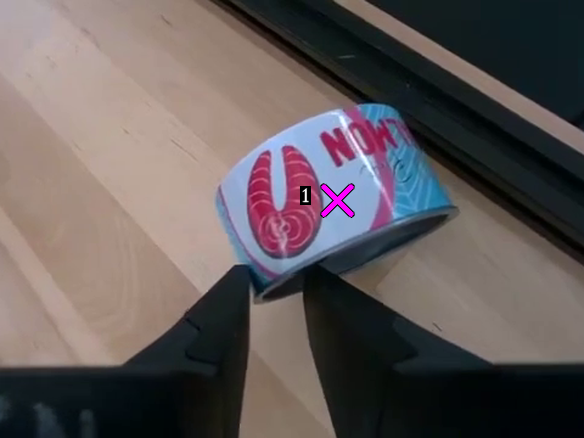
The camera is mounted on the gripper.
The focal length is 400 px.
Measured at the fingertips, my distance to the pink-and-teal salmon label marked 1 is 3.3 centimetres.
